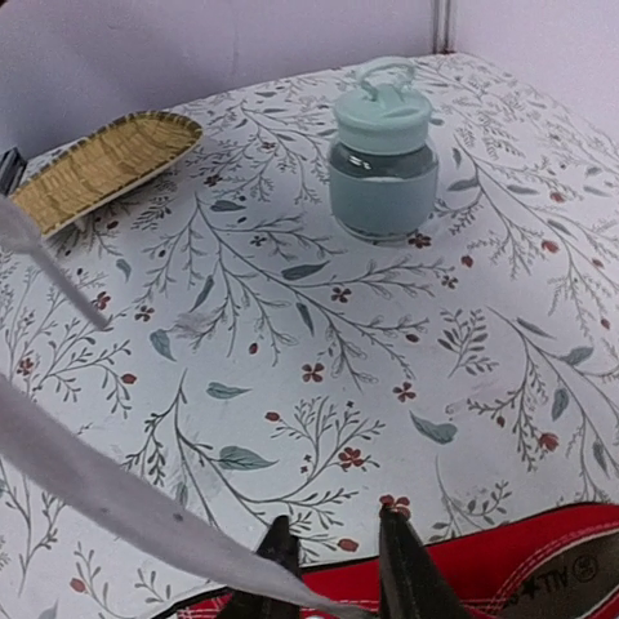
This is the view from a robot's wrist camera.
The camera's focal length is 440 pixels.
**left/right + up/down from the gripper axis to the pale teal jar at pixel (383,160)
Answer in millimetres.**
Move 33 mm right and 56 mm up.

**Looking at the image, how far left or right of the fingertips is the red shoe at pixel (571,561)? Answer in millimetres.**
108 mm right.

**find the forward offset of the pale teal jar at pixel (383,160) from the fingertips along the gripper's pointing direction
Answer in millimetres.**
The pale teal jar at pixel (383,160): 225 mm.

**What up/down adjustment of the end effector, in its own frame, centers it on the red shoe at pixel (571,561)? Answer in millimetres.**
You'd move 84 mm down.

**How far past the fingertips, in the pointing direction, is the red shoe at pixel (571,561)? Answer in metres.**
0.029 m along the approach axis.

